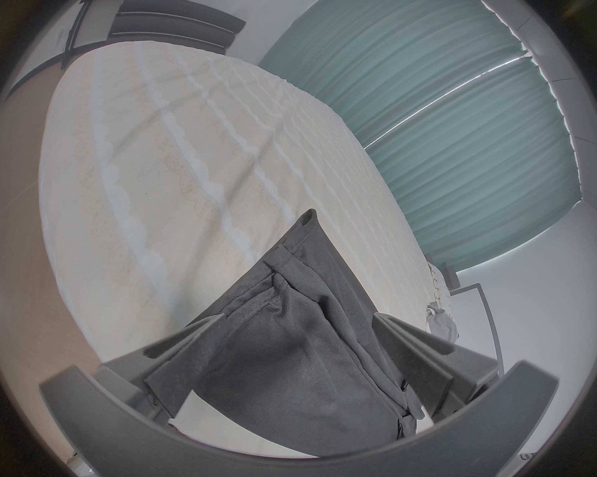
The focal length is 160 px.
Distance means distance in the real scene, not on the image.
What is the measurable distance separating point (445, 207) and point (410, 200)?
0.37 m

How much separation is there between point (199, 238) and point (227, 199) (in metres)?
0.05

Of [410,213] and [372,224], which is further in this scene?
[410,213]

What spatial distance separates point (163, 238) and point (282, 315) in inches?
4.61

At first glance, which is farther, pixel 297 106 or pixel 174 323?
pixel 297 106

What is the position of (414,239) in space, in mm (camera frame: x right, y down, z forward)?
(868, 8, 1033)

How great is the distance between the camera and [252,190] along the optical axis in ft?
0.57

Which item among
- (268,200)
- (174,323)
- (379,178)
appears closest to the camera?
(174,323)

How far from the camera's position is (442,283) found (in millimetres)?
1101

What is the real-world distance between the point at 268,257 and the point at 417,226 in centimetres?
181.6

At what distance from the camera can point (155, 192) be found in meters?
0.10

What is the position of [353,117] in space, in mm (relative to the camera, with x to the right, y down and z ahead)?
(538, -1157, 1269)

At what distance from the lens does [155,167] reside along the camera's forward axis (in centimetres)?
10.4

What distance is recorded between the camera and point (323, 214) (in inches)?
10.06

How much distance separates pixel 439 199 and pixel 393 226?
1195mm

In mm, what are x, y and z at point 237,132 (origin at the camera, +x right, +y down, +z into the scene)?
(-82, -148, 191)

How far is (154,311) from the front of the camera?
77 millimetres

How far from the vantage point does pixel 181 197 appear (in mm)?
115

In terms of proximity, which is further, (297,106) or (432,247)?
(432,247)

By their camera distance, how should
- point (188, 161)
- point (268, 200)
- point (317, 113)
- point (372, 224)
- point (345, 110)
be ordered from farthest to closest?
point (345, 110) → point (317, 113) → point (372, 224) → point (268, 200) → point (188, 161)

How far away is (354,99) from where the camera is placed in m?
1.18

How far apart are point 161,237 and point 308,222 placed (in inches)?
6.21

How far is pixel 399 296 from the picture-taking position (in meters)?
0.37
